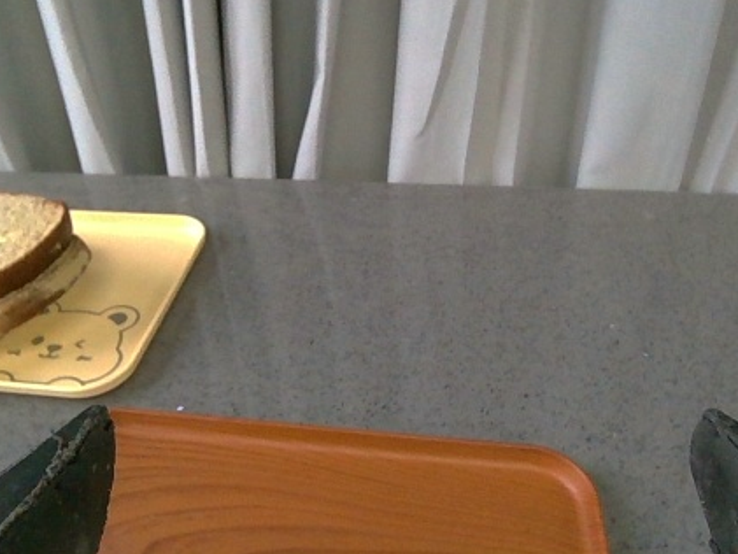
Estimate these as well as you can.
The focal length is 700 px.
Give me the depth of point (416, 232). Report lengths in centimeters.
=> Roughly 61.9 cm.
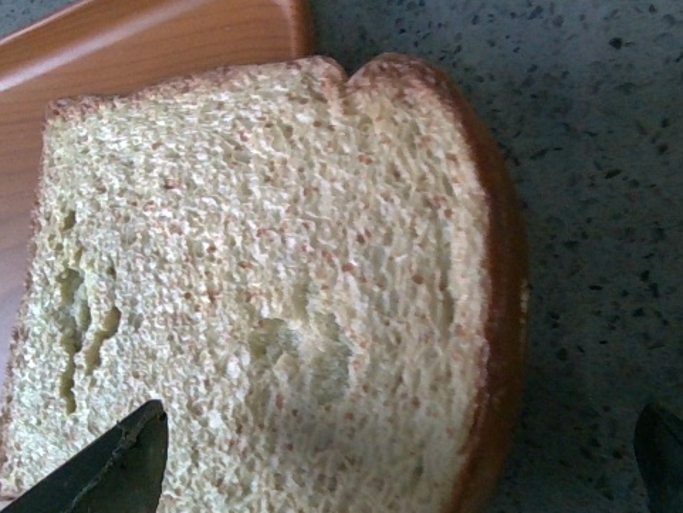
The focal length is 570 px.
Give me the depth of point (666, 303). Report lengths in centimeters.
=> Roughly 11.0 cm.
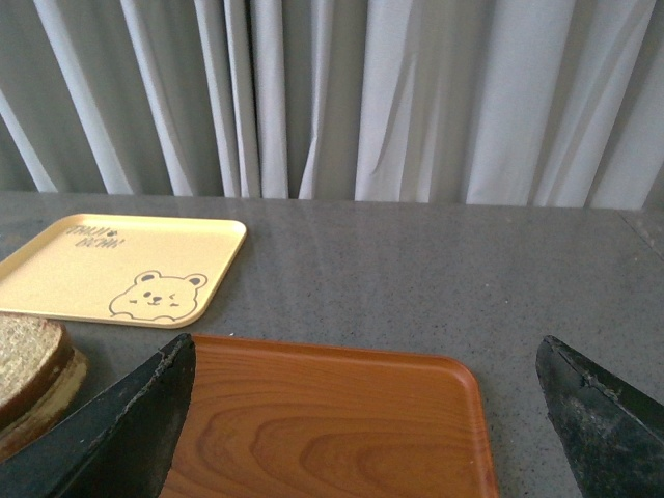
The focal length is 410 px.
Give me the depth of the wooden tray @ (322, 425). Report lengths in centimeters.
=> Roughly 34.9 cm.
